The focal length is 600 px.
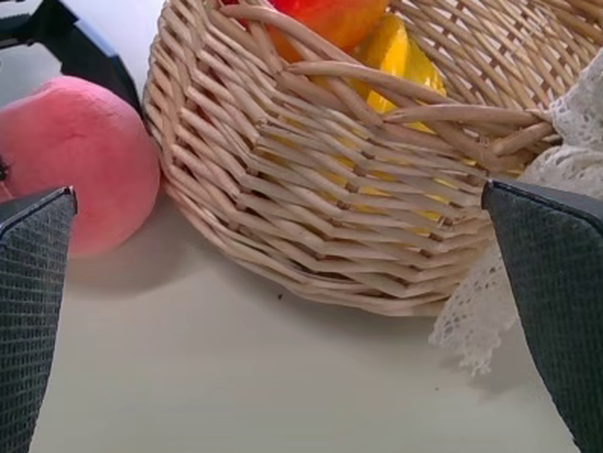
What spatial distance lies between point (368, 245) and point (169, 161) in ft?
0.28

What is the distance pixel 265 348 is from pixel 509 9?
20.9 centimetres

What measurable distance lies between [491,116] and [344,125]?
0.04 meters

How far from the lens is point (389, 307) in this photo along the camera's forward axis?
0.24 metres

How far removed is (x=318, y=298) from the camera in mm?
237

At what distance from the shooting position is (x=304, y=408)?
0.22 metres

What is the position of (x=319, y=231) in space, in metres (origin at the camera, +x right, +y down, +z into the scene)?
(0.006, 0.002, 0.218)

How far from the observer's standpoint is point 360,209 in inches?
8.11

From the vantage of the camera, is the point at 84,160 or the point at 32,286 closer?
the point at 32,286

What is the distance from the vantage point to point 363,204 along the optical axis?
20.1 centimetres

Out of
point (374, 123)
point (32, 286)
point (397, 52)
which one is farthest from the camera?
point (397, 52)

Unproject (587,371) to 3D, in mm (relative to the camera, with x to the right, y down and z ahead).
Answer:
(35, 18, 80)

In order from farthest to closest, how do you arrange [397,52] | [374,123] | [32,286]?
[397,52], [374,123], [32,286]

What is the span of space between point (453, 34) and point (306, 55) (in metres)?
0.18

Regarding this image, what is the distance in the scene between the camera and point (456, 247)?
0.21m

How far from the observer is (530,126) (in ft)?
0.60

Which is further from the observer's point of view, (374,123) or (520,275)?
(374,123)

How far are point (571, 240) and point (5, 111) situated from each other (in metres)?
0.20

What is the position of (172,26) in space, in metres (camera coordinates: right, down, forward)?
(-0.049, -0.076, 0.217)

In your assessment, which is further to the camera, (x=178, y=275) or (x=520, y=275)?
(x=178, y=275)

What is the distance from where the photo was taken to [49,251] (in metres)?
0.09

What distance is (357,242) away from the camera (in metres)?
0.22

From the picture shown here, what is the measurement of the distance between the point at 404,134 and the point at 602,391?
115 millimetres
